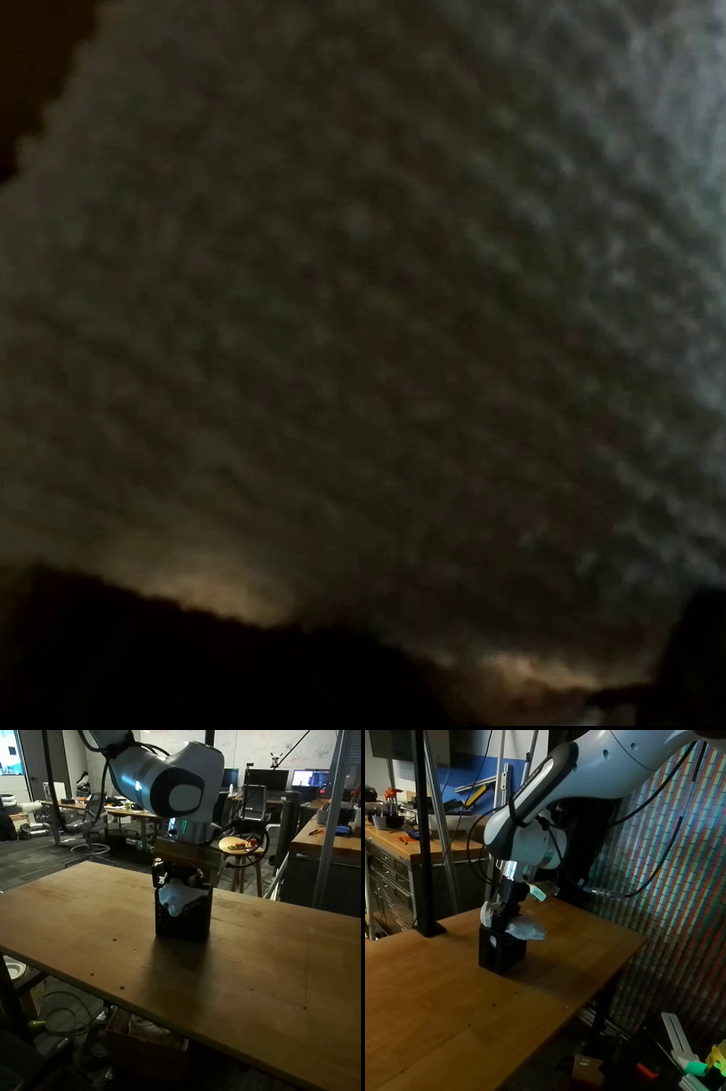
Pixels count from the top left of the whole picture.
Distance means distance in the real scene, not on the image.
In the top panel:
* **d(the spot at pixel (x=612, y=665), the spot at pixel (x=63, y=65)):** 166 mm
* **the spot at pixel (x=579, y=579) range from camera:** 126 mm
* **range offset the spot at pixel (x=63, y=65) behind the spot at pixel (x=612, y=665):** 79 mm
* **depth at the spot at pixel (x=41, y=27):** 203 mm
* **3D distance between the spot at pixel (x=41, y=27) and the spot at pixel (x=579, y=579):** 161 mm
